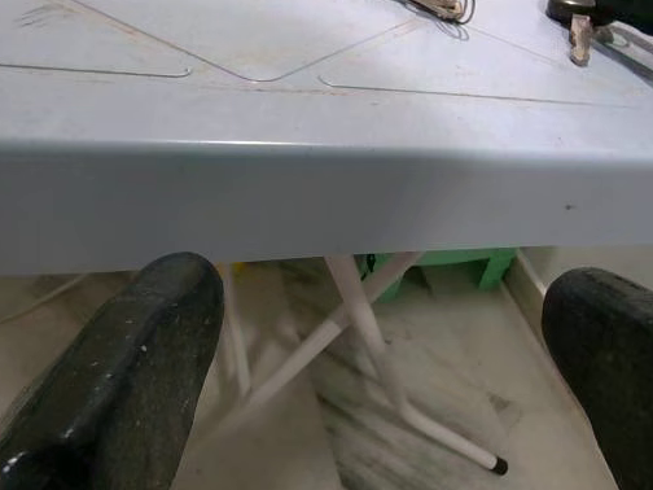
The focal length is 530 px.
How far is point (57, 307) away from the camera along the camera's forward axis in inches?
36.33

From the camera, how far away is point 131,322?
7.0 cm

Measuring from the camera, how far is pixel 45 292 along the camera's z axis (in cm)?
93.6

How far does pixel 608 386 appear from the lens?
8.0 cm

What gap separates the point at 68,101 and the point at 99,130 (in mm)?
14

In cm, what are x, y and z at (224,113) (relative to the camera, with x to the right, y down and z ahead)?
(-2.7, -3.5, 13.8)

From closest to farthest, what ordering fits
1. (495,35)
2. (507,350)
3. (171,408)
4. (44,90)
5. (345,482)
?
(171,408), (44,90), (495,35), (345,482), (507,350)

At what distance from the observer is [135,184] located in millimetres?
127

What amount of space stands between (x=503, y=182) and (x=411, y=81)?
1.83 inches

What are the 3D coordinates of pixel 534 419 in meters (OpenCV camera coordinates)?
(0.376, 0.316, 0.925)

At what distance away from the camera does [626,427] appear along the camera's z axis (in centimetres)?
7.5

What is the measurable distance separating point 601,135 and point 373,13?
0.327ft

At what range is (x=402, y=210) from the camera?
0.512 ft

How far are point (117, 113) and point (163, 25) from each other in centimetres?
5.3

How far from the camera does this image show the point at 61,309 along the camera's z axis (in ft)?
3.025

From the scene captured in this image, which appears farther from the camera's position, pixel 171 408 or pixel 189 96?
pixel 189 96

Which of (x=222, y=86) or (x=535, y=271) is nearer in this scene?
(x=222, y=86)

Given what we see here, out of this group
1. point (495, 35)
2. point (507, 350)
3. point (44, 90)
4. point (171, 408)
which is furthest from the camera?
point (507, 350)

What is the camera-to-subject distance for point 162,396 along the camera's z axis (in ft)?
0.235

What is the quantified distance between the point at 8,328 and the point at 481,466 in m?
0.826

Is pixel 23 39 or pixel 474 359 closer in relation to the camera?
pixel 23 39

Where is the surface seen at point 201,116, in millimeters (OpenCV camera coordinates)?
(-32, -33, 136)

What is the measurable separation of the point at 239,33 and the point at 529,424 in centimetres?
93.0
